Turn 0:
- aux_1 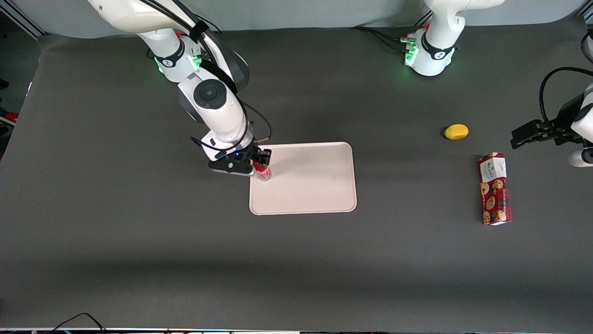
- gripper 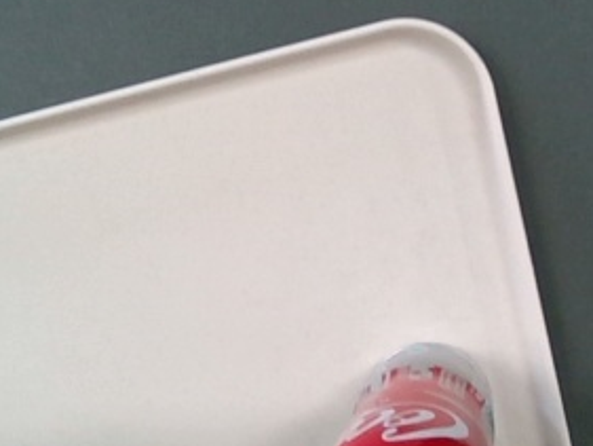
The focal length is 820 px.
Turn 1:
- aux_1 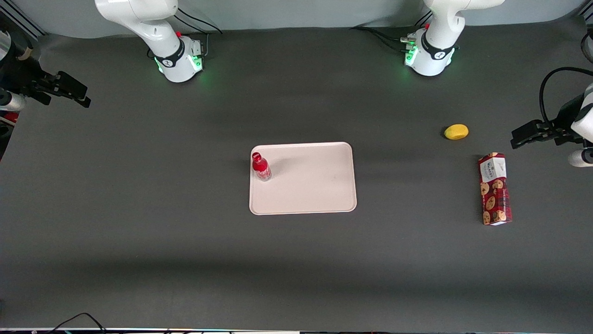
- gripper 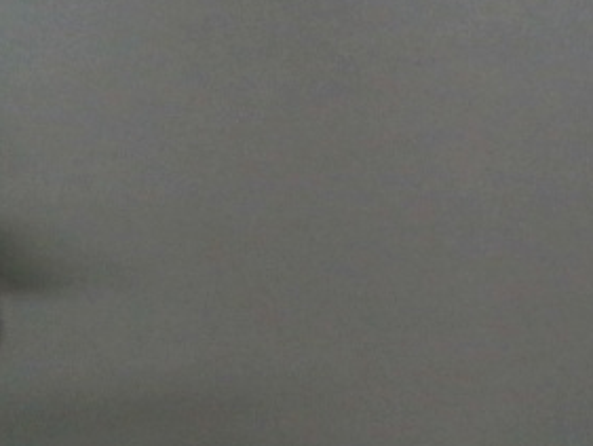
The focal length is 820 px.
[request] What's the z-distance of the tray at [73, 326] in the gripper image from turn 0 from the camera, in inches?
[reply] 13.5
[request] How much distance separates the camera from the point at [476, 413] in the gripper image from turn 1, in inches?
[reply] 25.2
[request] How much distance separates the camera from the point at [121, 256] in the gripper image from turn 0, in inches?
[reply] 13.3
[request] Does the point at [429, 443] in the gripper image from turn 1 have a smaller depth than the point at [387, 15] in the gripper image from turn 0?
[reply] No.
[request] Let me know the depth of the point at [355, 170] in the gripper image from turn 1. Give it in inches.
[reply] 24.3
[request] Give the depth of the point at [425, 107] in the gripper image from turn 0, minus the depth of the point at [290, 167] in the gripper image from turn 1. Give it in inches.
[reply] -12.2
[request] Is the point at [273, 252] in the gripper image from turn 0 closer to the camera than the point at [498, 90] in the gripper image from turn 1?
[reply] Yes.
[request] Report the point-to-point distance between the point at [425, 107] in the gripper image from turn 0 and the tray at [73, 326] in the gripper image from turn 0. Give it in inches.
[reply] 6.7
